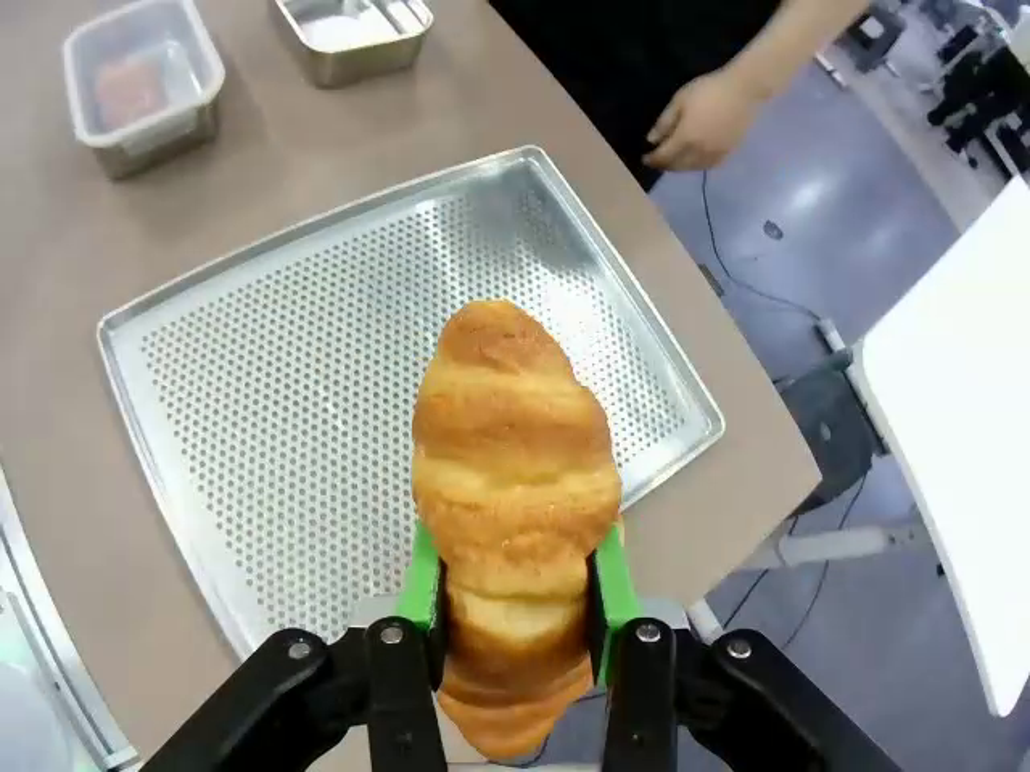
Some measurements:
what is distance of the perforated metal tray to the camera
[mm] about 378 millimeters
